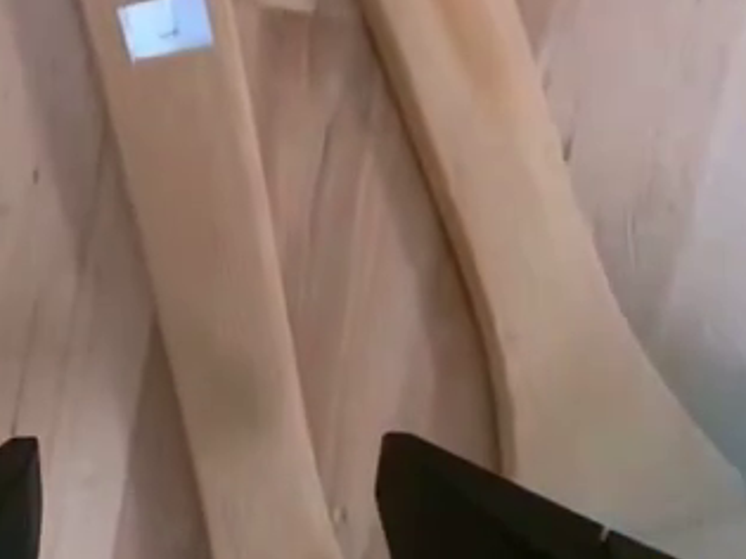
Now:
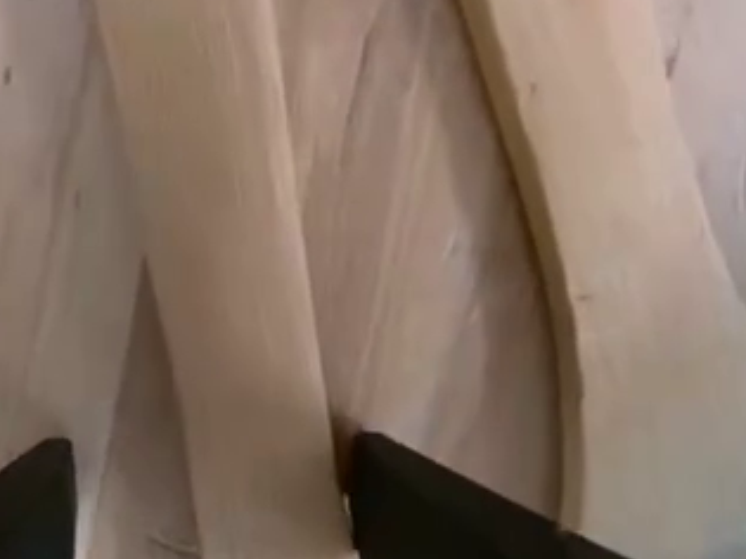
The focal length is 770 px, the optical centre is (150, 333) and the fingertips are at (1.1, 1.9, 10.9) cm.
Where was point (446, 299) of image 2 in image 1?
[401, 341]
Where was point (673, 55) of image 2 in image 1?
[569, 141]
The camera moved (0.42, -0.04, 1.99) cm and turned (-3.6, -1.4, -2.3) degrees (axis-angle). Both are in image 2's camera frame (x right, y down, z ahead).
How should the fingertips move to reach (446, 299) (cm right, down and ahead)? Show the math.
Same point in image 1: (401, 341)
Lens distortion: small
Without the rotation = (401, 341) rotated by (3.6, 1.4, 2.3) degrees = (423, 303)
Shift in x = 423 - 446 = -23 px
Pixels from centre = 423 - 150 = 273 px
Depth = (focal length × move right - pixels from centre × move ahead) / shift = (770 × 0.42 - 273 × 1.99) / (-23) = (323.4 - 543.27) / (-23) = -219.87 / (-23) = 9.6 cm
Right of the camera = (x - centre x) × depth / focal length = (446 - 150) × 9.6 / 770 = 3.7 cm
Down from the camera = (y - centre y) × depth / focal length = (299 - 333) × 9.6 / 770 = -0.4 cm
From the fingertips = (right, down, depth) - fingertips = (3.7, -0.4, 9.6) - (1.1, 1.9, 10.9) = (2.6, -2.3, -1.3) cm
Would closing now pinch that exact spot? no
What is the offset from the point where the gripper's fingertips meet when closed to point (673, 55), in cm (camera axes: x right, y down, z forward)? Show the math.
Same point in image 1: (569, 141)
Lens distortion: small
Without the rotation = (569, 141) rotated by (3.6, 1.4, 2.3) degrees = (610, 104)
Shift in x = 610 - 673 = -63 px
Pixels from centre = 610 - 150 = 460 px
Depth = (focal length × move right - pixels from centre × move ahead) / shift = (770 × 0.42 - 460 × 1.99) / (-63) = (323.4 - 915.4) / (-63) = -592 / (-63) = 9.4 cm
Right of the camera = (x - centre x) × depth / focal length = (673 - 150) × 9.4 / 770 = 6.4 cm
Down from the camera = (y - centre y) × depth / focal length = (55 - 333) × 9.4 / 770 = -3.4 cm
From the fingertips = (right, down, depth) - fingertips = (6.4, -3.4, 9.4) - (1.1, 1.9, 10.9) = (5.3, -5.3, -1.5) cm
Would closing now pinch that exact spot? no
